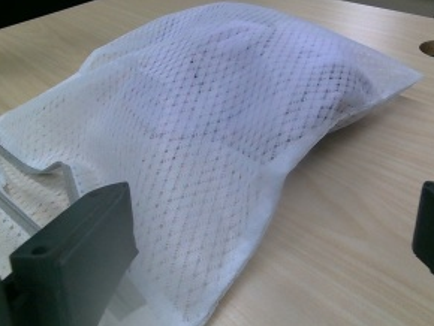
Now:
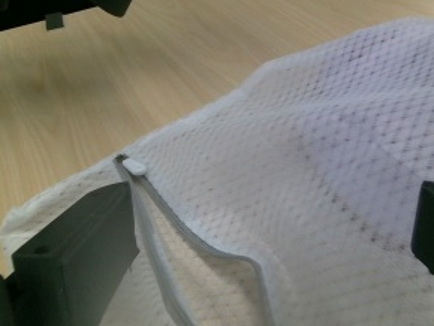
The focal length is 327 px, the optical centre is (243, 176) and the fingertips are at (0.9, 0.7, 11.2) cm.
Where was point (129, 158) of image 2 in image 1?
out of view
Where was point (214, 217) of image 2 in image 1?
[48, 154]
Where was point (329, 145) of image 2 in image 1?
[124, 84]
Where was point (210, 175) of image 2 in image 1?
[45, 127]
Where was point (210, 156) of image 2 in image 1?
[47, 116]
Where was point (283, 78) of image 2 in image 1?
[108, 58]
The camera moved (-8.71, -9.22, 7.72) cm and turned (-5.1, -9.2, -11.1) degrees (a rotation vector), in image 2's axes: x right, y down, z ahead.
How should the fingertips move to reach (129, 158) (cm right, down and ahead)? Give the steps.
Match in image 1: out of view, so can't triangulate
Depth by eye ≈ 23.9 cm
Right of the camera = (x - centre x) × depth / focal length = (129 - 243) × 23.9 / 327 = -8.3 cm
Down from the camera = (y - centre y) × depth / focal length = (158 - 176) × 23.9 / 327 = -1.3 cm
From the fingertips = (right, down, depth) - fingertips = (-8.3, -1.3, 23.9) - (0.9, 0.7, 11.2) = (-9.2, -2.0, 12.7) cm
Between the fingers? no
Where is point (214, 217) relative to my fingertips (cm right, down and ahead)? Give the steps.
Match in image 1: (48, 154)
Lens distortion: small
With the camera's turn undone = (48, 154) rotated by (5.1, 9.2, 11.1) degrees = (121, 97)
Shift in y = 97 - 217 = -120 px
Pixels from centre = 97 - 176 = -79 px
Depth = (focal length × move down - pixels from centre × move ahead) / shift = (327 × (-9.22) - (-79) × 7.72) / (-120) = (-3014.94 - (-609.88)) / (-120) = -2405.06 / (-120) = 20.0 cm
Right of the camera = (x - centre x) × depth / focal length = (214 - 243) × 20.0 / 327 = -1.8 cm
Down from the camera = (y - centre y) × depth / focal length = (217 - 176) × 20.0 / 327 = 2.5 cm
From the fingertips = (right, down, depth) - fingertips = (-1.8, 2.5, 20.0) - (0.9, 0.7, 11.2) = (-2.7, 1.8, 8.8) cm
Between the fingers? no
